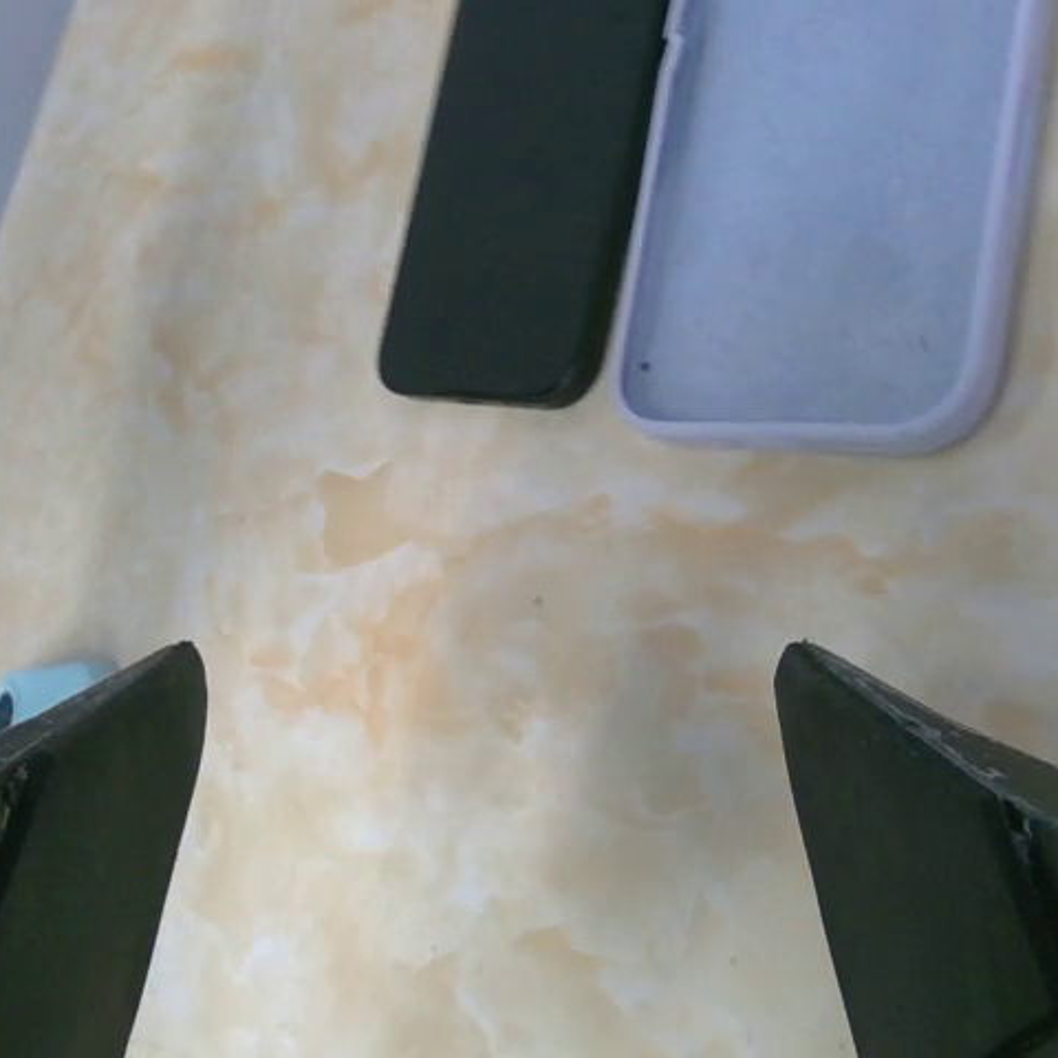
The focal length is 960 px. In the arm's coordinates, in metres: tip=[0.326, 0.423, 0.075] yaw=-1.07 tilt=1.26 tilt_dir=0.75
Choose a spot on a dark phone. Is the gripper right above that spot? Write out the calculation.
Dark phone: at (514, 247)
Where the gripper would land: (675, 704)
Error right in the image ≈ -0.030 m
Error up in the image ≈ 0.111 m
Image right, in the arm's axes = (cos(yaw), sin(yaw)) = (cos(-1.07), sin(-1.07)) = (0.480, -0.877)
Image up, in the arm's axes = (-sin(yaw), cos(yaw)) = (0.877, 0.480)
Move = error right * image right + error up * image up = -0.030 * (0.480, -0.877) + 0.111 * (0.877, 0.480) = (0.083, 0.080) m
Target = tip + move = (0.326, 0.423) + (0.083, 0.080) = (0.409, 0.503) m
Length of the move = sqrt(0.083^2 + 0.080^2) = 0.115 m
Lined up (within 0.02 m)? 0.115 >= 0.02, so no
